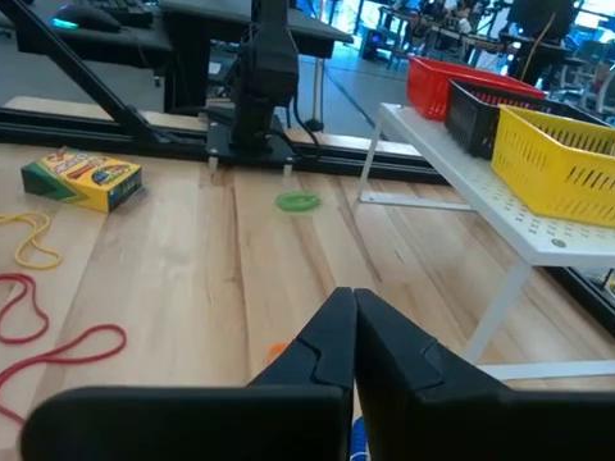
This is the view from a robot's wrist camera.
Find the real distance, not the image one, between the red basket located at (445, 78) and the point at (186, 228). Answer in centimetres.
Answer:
32.3 cm
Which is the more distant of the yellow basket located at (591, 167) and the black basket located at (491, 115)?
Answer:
the black basket
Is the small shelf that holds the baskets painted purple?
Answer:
No, the shelf is white.
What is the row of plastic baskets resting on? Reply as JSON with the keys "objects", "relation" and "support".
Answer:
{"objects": "plastic baskets", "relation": "on", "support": "small raised shelf"}
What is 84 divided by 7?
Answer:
12
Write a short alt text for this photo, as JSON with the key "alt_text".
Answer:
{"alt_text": "A robot gripper's view of a wooden worktable with cords, a small box and a shelf in a workshop"}
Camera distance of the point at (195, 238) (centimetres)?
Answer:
44.0 cm
